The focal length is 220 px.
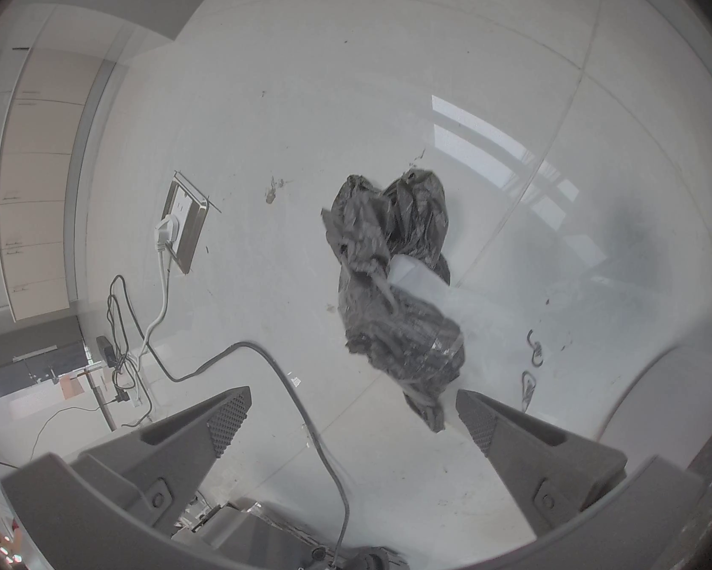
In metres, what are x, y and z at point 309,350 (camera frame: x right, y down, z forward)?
(-0.047, 0.068, 0.219)

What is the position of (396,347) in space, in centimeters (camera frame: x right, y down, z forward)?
(1.8, 2.7, 9.3)

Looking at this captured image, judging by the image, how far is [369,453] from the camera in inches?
8.55

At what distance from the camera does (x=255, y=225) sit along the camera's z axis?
219mm

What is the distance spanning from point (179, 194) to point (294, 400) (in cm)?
34.6

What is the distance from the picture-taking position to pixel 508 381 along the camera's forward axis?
156 millimetres

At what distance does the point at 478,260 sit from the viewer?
15.3 cm

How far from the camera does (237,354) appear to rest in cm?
26.6

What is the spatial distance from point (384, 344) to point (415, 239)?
6.2 centimetres

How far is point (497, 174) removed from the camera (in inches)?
5.41

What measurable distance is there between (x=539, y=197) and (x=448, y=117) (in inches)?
3.66

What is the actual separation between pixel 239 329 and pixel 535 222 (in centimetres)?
32.3

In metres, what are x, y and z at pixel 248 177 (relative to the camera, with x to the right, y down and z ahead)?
(-0.119, -0.120, 0.214)

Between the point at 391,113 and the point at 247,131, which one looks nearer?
the point at 391,113

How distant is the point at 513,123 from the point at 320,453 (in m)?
0.404

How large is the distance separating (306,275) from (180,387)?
16.87 inches

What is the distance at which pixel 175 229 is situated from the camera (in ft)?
0.888

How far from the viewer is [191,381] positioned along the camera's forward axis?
33.6 cm

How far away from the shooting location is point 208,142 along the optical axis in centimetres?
22.9

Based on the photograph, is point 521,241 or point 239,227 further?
point 239,227

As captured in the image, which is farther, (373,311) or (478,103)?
(478,103)

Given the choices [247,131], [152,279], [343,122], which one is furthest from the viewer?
[152,279]

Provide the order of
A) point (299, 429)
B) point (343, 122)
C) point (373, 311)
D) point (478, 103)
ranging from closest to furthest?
point (373, 311)
point (478, 103)
point (343, 122)
point (299, 429)
